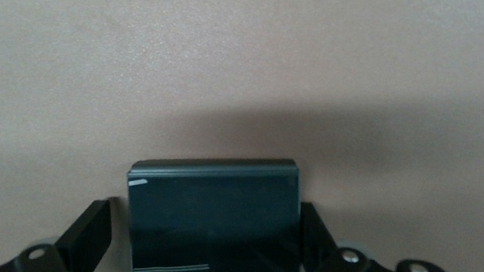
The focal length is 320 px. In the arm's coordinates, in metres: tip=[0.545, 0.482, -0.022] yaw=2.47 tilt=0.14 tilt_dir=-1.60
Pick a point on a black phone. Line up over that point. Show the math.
Black phone: pixel (212, 200)
Where the gripper would land: (205, 209)
Error right in the picture: about 0.008 m
Error up in the picture: about 0.018 m
Picture right, in the arm's axes = (cos(yaw), sin(yaw)) = (cos(2.47), sin(2.47)) = (-0.783, 0.622)
Picture up, in the arm's axes = (-sin(yaw), cos(yaw)) = (-0.622, -0.783)
Move = error right * picture right + error up * picture up = 0.008 * (-0.783, 0.622) + 0.018 * (-0.622, -0.783) = (-0.017, -0.009) m
Goal = tip + move = (0.545, 0.482) + (-0.017, -0.009) = (0.528, 0.473) m
Distance to move = sqrt((-0.017)^2 + (-0.009)^2) = 0.019 m
Lined up to begin with (within 0.02 m)? 0.019 < 0.02, so yes
